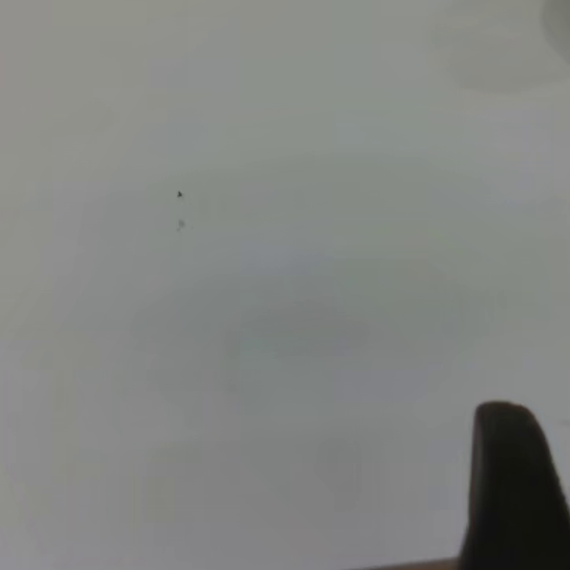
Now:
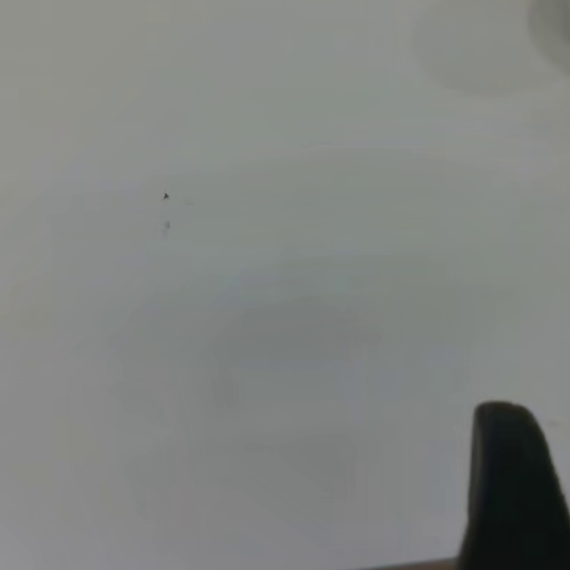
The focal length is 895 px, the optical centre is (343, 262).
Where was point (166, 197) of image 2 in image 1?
[179, 194]
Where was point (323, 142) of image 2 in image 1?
[336, 141]
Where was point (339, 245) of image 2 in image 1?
[352, 243]
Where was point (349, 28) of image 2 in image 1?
[362, 27]
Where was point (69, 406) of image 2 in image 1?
[84, 403]
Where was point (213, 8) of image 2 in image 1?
[226, 7]
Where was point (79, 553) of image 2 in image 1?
[94, 549]
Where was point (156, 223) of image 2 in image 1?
[169, 221]
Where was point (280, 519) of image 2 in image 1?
[293, 517]
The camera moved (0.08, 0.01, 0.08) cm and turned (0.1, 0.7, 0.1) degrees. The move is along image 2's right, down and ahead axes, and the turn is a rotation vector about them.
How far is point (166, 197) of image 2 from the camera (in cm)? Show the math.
Same point in image 1: (179, 194)
Lens distortion: small
Without the rotation = (179, 194) rotated by (-0.1, -0.7, -0.1) degrees = (168, 196)
Disparity in x = 168 - 166 = 2 px, too small to triangulate
Estimated depth ≈ 54.4 cm
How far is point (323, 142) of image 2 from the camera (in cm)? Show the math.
Same point in image 1: (336, 141)
Lens distortion: small
Without the rotation = (336, 141) rotated by (-0.1, -0.7, -0.1) degrees = (325, 143)
Disparity in x = 325 - 323 = 2 px, too small to triangulate
Estimated depth ≈ 56.1 cm
